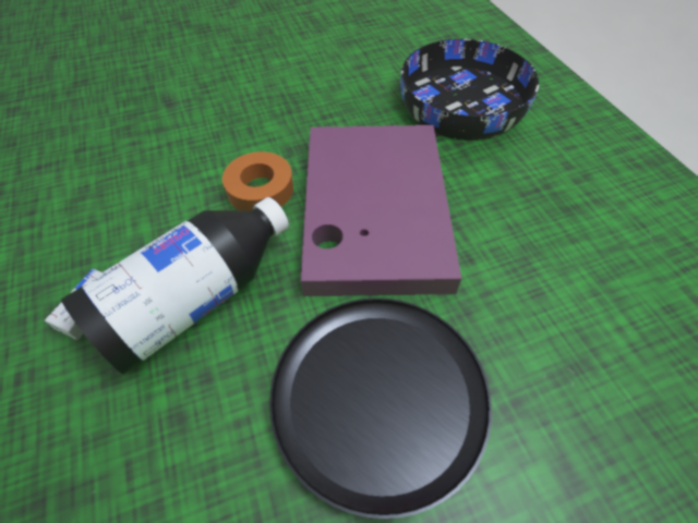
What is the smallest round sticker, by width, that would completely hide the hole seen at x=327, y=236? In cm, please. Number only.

2.6

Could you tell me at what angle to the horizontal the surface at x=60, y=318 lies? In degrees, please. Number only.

0

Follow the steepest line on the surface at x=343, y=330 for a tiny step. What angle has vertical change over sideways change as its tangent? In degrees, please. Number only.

1

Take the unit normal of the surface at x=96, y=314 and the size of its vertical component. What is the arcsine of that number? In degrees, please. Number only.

71

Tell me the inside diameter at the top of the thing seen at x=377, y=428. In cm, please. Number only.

14.8

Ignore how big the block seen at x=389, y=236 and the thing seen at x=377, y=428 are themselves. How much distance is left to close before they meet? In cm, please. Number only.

0.9

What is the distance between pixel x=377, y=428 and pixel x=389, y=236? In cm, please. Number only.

15.1

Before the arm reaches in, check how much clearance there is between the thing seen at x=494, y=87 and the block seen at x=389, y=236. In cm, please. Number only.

0.9

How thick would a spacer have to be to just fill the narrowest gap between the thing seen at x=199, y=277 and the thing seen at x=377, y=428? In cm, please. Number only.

5.5

